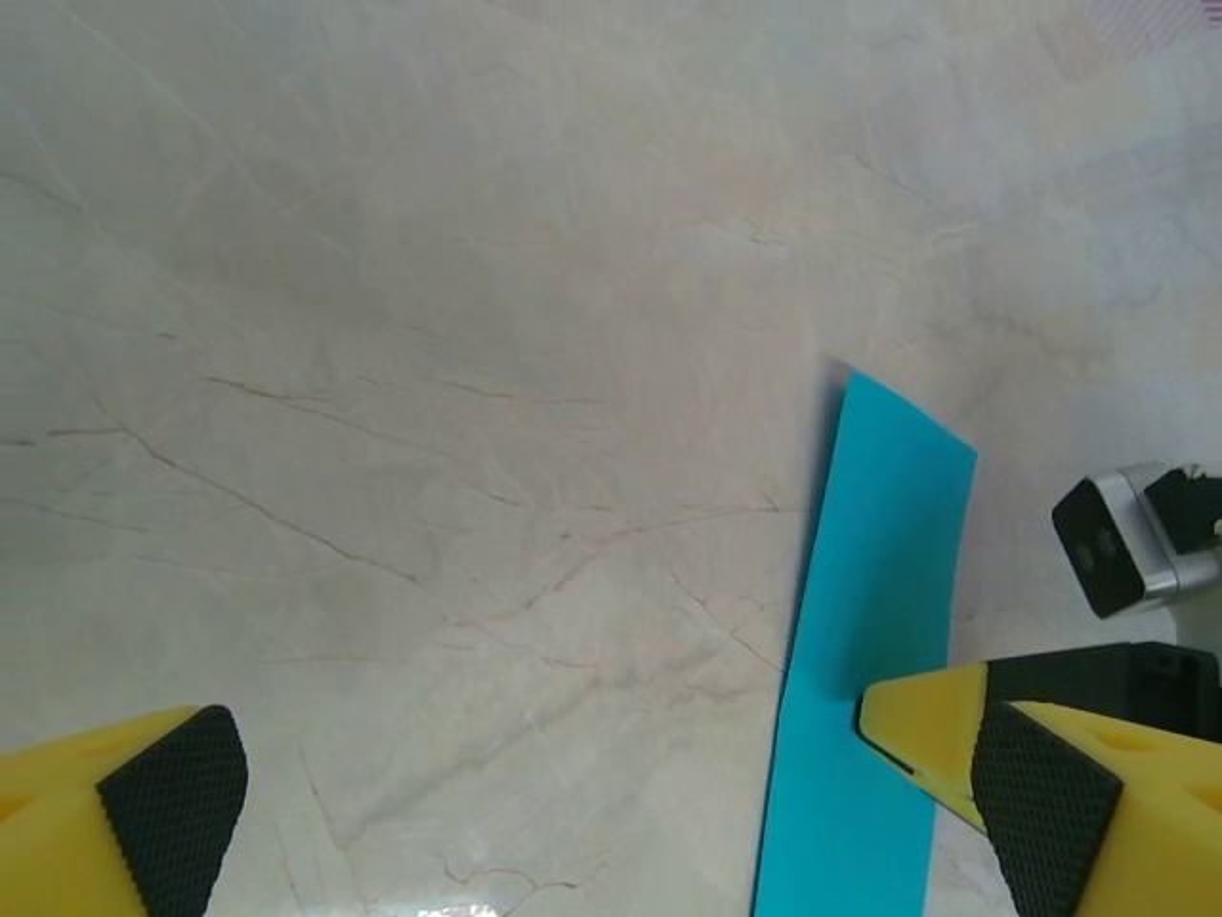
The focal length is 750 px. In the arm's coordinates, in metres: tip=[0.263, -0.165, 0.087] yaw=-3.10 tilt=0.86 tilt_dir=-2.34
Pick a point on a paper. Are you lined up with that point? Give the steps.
Paper: pixel (869, 631)
Where the gripper would land if lowered vertically: (370, 667)
Offset right in the picture ≈ 0.171 m
Offset up in the picture ≈ -0.008 m (measured parallel to the ground, though from here the point appears above the landing spot)
Picture right, in the arm's axes = (cos(yaw), sin(yaw)) = (cos(-3.10), sin(-3.10)) = (-0.999, -0.042)
Picture up, in the arm's axes = (-sin(yaw), cos(yaw)) = (0.042, -0.999)
Move = offset right × picture right + offset up × picture up = 0.171 × (-0.999, -0.042) + (-0.008) × (0.042, -0.999) = (-0.171, 0.001) m
New position = tip + move = (0.263, -0.165) + (-0.171, 0.001) = (0.092, -0.164) m
Distance to move = √((-0.171)² + 0.001²) = 0.171 m
Lined up (within 0.02 m)? 0.171 ≥ 0.02, so no
